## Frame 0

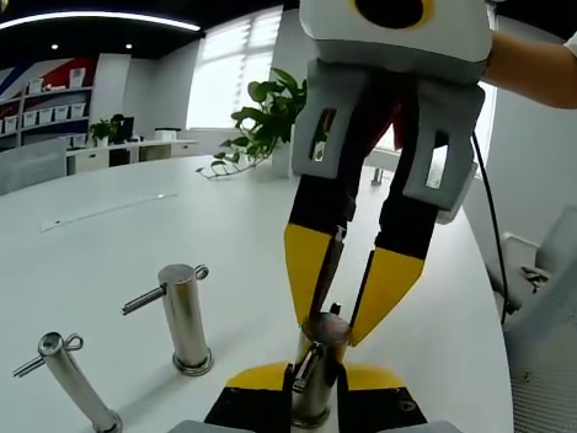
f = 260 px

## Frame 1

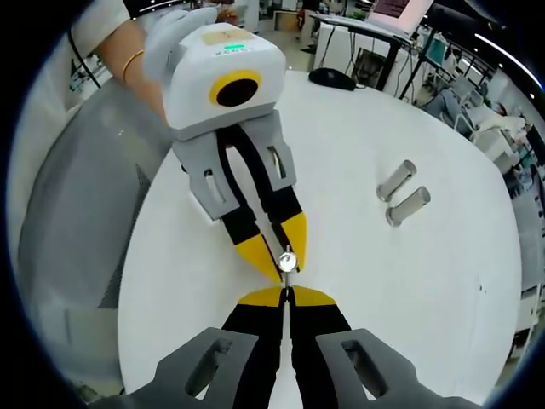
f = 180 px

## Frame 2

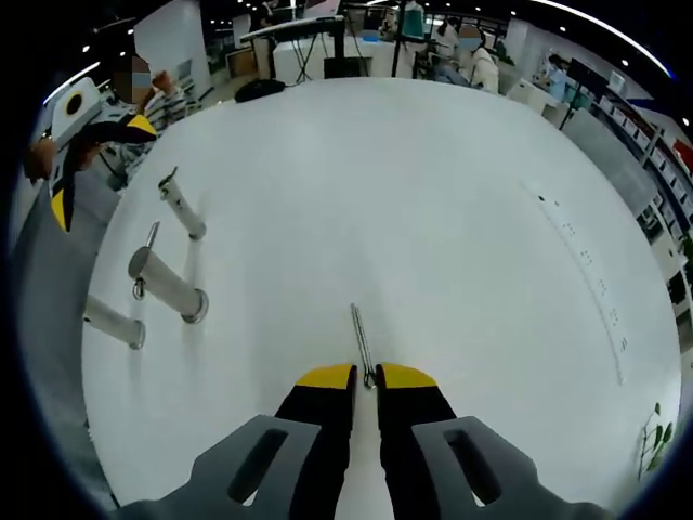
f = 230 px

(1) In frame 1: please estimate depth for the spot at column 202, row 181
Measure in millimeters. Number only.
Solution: 110
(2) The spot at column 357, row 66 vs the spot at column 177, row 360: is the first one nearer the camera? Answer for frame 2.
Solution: no
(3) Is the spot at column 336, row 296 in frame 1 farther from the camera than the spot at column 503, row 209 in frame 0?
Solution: no
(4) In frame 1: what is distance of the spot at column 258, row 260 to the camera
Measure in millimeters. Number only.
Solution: 123
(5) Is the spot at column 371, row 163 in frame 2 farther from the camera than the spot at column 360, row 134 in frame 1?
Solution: no
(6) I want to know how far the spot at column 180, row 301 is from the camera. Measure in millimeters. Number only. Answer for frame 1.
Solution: 148
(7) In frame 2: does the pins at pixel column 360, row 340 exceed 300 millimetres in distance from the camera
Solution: no
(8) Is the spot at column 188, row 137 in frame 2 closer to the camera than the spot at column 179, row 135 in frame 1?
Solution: no
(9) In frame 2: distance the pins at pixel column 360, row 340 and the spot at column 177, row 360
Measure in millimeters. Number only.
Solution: 130
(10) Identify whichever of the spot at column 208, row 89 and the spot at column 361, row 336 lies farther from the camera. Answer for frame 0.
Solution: spot at column 208, row 89
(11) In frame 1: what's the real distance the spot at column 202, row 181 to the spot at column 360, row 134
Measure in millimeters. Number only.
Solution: 260
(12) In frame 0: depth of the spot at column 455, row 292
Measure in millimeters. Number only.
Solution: 246
